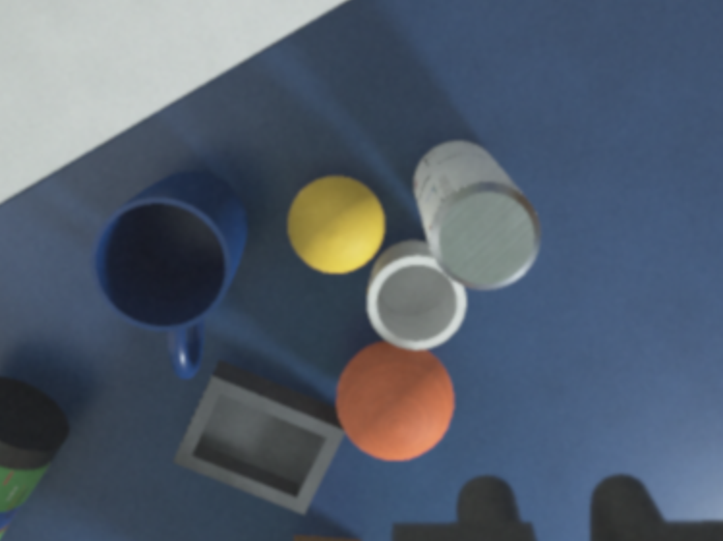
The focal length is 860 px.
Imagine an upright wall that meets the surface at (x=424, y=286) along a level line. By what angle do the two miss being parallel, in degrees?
~90 degrees.
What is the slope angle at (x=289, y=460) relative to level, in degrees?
~0 degrees.
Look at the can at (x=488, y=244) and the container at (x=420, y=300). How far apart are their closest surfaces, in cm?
~1.4 cm.
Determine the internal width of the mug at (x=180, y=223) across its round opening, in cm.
~6.7 cm.
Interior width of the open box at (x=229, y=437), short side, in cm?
~4.6 cm.
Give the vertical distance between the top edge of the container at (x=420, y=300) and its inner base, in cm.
~3.9 cm.
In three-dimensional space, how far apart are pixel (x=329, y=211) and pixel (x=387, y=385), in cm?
~10.6 cm.
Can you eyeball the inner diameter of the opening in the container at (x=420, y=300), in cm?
~4.8 cm.
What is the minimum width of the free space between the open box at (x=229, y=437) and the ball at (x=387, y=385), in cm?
~0.6 cm.
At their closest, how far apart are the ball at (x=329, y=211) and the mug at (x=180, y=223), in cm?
~2.6 cm.
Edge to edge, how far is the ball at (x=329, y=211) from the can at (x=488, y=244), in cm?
~2.2 cm.
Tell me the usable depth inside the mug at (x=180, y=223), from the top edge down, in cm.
~8.7 cm.
